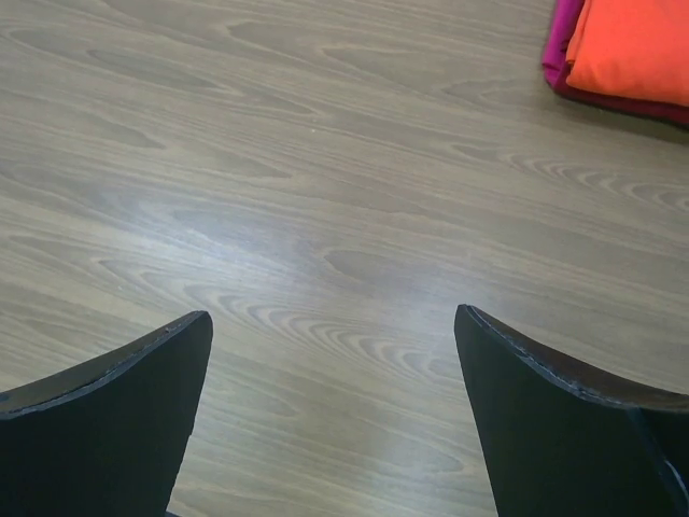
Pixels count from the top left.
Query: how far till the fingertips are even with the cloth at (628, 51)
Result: 0.277 m
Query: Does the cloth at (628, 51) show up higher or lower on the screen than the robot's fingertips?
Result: higher
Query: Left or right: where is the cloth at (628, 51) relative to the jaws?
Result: right
